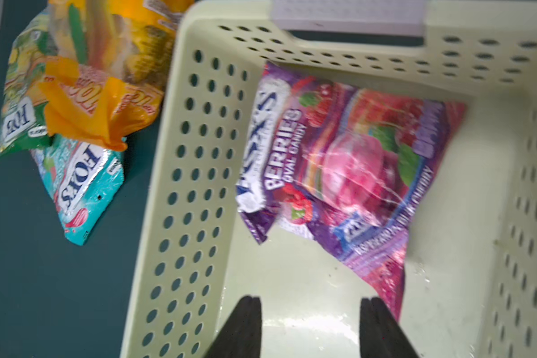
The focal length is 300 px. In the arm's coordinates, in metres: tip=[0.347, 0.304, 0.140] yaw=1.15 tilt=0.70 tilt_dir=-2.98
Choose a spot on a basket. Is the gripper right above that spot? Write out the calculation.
Basket: pixel (519, 57)
Where the gripper would land: (371, 253)
Error right in the picture ≈ 0.073 m
Error up in the picture ≈ 0.093 m
Picture right, in the arm's axes = (cos(yaw), sin(yaw)) = (cos(1.15), sin(1.15)) = (0.408, 0.913)
Picture up, in the arm's axes = (-sin(yaw), cos(yaw)) = (-0.913, 0.408)
Move = error right × picture right + error up × picture up = 0.073 × (0.408, 0.913) + 0.093 × (-0.913, 0.408) = (-0.055, 0.105) m
Goal = tip + move = (0.347, 0.304) + (-0.055, 0.105) = (0.292, 0.409) m
Distance to move = √((-0.055)² + 0.105²) = 0.119 m
Lined up (within 0.02 m)? 0.119 ≥ 0.02, so no
